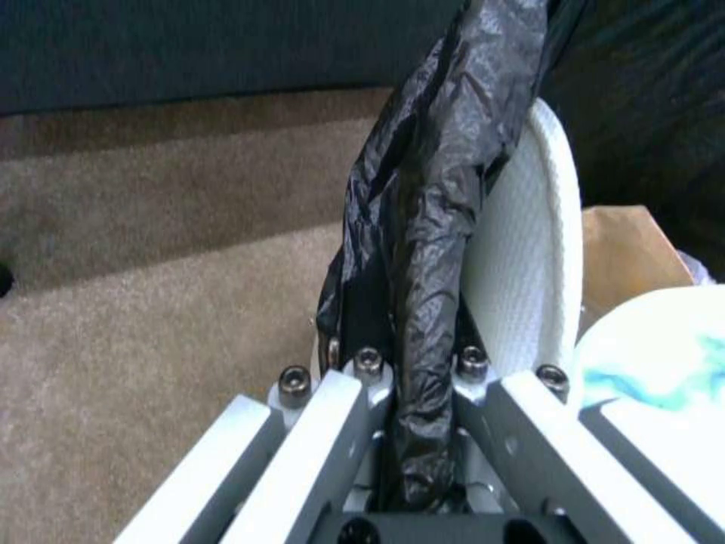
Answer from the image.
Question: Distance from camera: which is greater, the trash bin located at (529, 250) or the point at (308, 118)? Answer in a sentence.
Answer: For the trash bin located at (529, 250) versus the point at (308, 118), the deeper object is the point at (308, 118).

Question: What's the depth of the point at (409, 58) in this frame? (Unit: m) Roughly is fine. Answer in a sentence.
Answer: The camera sees the point at (409, 58) at a depth of 0.30 metres.

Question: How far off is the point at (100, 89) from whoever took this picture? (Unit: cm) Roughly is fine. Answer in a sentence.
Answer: The distance between the lens and the point at (100, 89) is 22 centimetres.

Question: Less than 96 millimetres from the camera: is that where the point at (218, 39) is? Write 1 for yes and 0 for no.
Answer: 0

